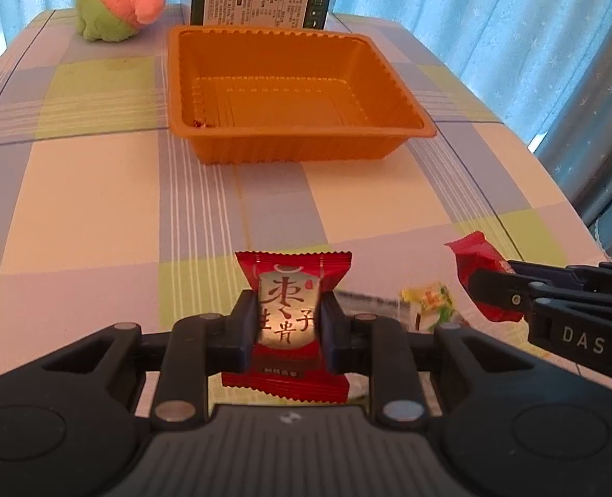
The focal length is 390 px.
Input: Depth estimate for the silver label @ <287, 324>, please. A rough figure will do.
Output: Close to 14 centimeters.
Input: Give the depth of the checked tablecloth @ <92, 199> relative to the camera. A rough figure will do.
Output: Somewhere near 32 centimeters.
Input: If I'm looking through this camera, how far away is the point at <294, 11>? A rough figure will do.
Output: The point at <294, 11> sits about 49 centimeters away.
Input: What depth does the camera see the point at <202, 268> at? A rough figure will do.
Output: About 31 centimeters from the camera.
